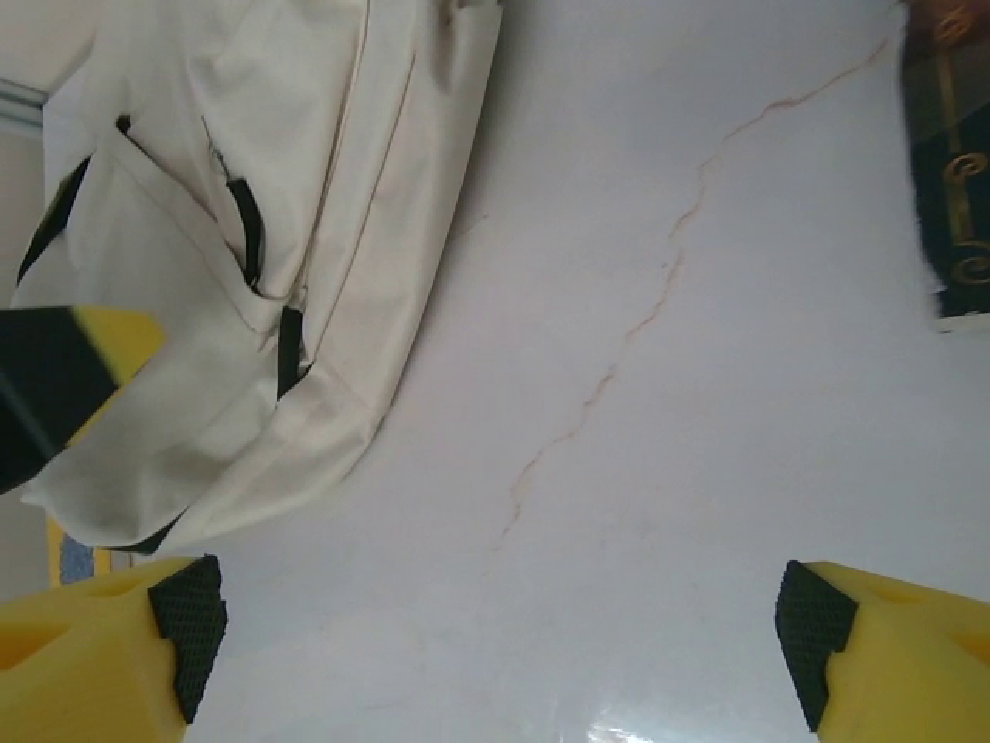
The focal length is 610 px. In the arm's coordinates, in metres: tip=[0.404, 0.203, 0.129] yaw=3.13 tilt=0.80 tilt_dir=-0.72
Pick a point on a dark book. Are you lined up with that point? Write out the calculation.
Dark book: at (952, 171)
Going straight down, the gripper lands at: (726, 492)
Offset right in the image ~ 0.055 m
Offset up in the image ~ 0.081 m
Image right, in the arm's axes = (cos(yaw), sin(yaw)) = (cos(3.13), sin(3.13)) = (-1.000, 0.012)
Image up, in the arm's axes = (-sin(yaw), cos(yaw)) = (-0.012, -1.000)
Move = offset right * image right + offset up * image up = 0.055 * (-1.000, 0.012) + 0.081 * (-0.012, -1.000) = (-0.056, -0.080) m
New position = tip + move = (0.404, 0.203) + (-0.056, -0.080) = (0.348, 0.123) m
Distance to move = sqrt((-0.056)**2 + (-0.080)**2) = 0.098 m
Lined up (within 0.02 m)? 0.098 >= 0.02, so no
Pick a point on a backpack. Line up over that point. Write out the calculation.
Backpack: at (232, 263)
Going straight down, the gripper lands at: (726, 492)
Offset right in the image ~ -0.234 m
Offset up in the image ~ 0.091 m
Image right, in the arm's axes = (cos(yaw), sin(yaw)) = (cos(3.13), sin(3.13)) = (-1.000, 0.012)
Image up, in the arm's axes = (-sin(yaw), cos(yaw)) = (-0.012, -1.000)
Move = offset right * image right + offset up * image up = -0.234 * (-1.000, 0.012) + 0.091 * (-0.012, -1.000) = (0.233, -0.094) m
New position = tip + move = (0.404, 0.203) + (0.233, -0.094) = (0.637, 0.109) m
Distance to move = sqrt(0.233**2 + (-0.094)**2) = 0.251 m
Already lined up (within 0.02 m)? 0.251 >= 0.02, so no
